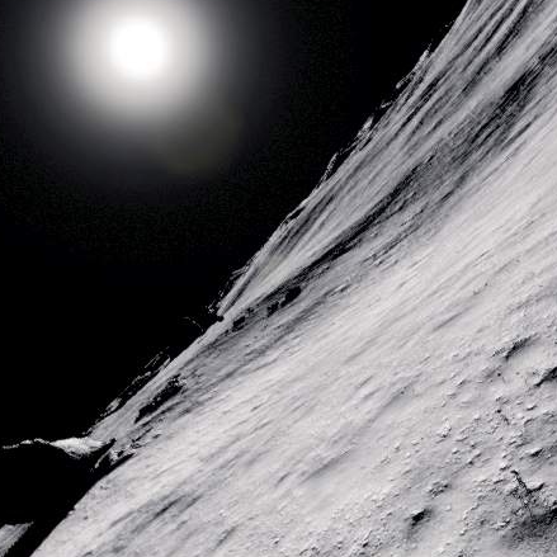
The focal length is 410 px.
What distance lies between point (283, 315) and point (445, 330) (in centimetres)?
3025

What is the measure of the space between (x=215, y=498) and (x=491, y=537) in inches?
314

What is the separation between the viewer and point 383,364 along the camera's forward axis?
9117mm

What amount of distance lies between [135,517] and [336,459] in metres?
10.9

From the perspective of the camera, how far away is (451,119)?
52458 millimetres

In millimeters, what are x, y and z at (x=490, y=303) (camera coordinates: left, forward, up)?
(-4082, 7505, -504)

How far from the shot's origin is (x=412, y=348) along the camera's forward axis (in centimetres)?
860

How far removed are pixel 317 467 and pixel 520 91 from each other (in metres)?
39.4

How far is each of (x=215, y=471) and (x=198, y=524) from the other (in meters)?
3.20

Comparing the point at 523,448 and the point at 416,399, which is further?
the point at 416,399

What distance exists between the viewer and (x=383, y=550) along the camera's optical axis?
379 cm

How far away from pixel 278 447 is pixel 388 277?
16116 mm

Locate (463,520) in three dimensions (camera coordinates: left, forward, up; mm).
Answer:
(-1739, 3448, -2276)

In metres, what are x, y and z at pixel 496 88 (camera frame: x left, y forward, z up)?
(-22.94, 43.43, 19.63)

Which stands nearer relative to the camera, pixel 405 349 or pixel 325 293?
pixel 405 349

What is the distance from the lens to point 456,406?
5.14 meters

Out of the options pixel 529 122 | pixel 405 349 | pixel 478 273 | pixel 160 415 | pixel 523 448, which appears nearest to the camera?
pixel 523 448

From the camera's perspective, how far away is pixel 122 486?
66.9ft

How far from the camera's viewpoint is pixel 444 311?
9.32 metres

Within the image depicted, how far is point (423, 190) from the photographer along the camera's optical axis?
3836 cm

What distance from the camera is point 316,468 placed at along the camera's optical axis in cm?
669

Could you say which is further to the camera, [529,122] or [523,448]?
[529,122]

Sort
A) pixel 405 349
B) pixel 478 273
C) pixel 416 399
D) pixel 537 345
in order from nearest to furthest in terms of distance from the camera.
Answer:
pixel 537 345 < pixel 416 399 < pixel 405 349 < pixel 478 273
